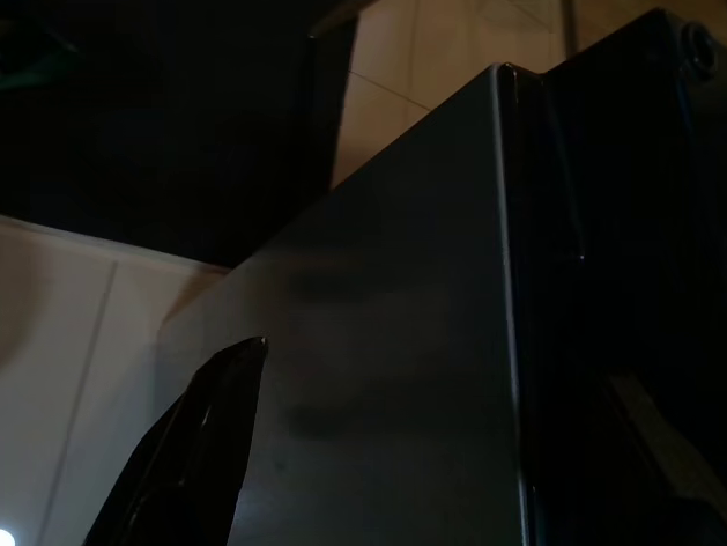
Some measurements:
1. Need depth of point x=151, y=304 from the camera. Use centimeters. Just the number.
87.4
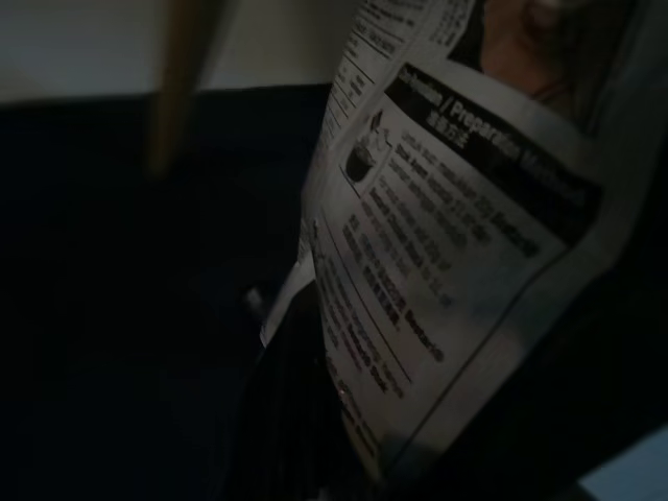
2. Need depth of point x=538, y=41 from the camera. Use centimeters. Just the number.
7.5
